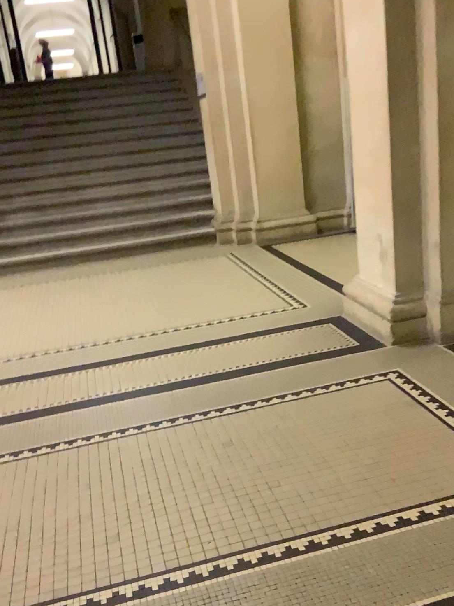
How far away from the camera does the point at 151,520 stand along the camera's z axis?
7.76 ft

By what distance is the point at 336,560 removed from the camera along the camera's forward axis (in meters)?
2.02

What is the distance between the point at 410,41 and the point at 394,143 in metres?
0.52

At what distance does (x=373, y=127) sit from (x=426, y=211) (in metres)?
0.57

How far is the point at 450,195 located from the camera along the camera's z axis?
3510 mm

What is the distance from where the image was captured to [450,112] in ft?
11.1

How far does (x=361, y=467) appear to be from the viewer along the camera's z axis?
8.28 feet

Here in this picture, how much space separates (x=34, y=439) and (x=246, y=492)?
1184mm

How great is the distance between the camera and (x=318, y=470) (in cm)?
255

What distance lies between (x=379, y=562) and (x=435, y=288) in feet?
6.46

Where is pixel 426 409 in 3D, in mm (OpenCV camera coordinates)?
(898, 477, 2921)

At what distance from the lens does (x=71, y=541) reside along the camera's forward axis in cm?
229

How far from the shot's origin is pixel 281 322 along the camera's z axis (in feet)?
14.3

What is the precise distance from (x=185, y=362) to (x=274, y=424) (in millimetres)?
1026

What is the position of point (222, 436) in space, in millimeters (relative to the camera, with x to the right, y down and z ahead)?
(-20, 601, 2940)

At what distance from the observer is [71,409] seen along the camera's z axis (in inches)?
134

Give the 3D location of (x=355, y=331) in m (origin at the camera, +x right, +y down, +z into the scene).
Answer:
(0.78, 0.18, 3.98)

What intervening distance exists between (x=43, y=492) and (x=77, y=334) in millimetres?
2086
